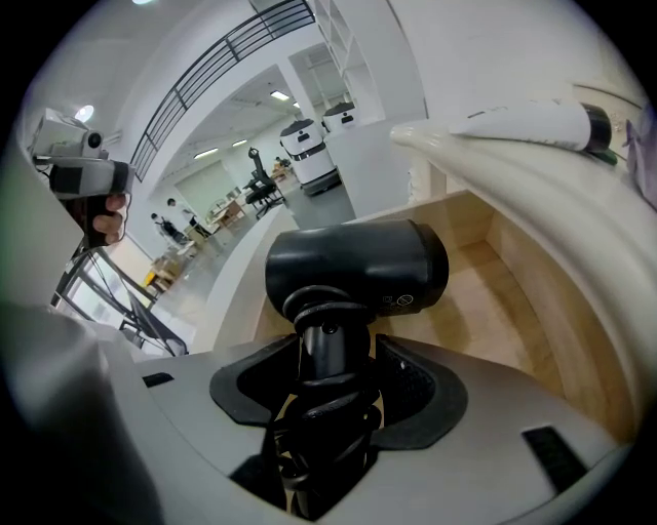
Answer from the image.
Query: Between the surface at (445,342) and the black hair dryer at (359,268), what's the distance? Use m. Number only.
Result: 0.116
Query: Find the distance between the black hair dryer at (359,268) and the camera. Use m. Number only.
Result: 0.085
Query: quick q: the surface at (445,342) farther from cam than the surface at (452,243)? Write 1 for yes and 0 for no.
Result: 0
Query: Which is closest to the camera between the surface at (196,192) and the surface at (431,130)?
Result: surface at (431,130)
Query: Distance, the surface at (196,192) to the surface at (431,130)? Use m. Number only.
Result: 5.808
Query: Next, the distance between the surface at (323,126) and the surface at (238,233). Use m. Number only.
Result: 2.463
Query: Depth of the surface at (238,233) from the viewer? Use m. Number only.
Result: 2.754
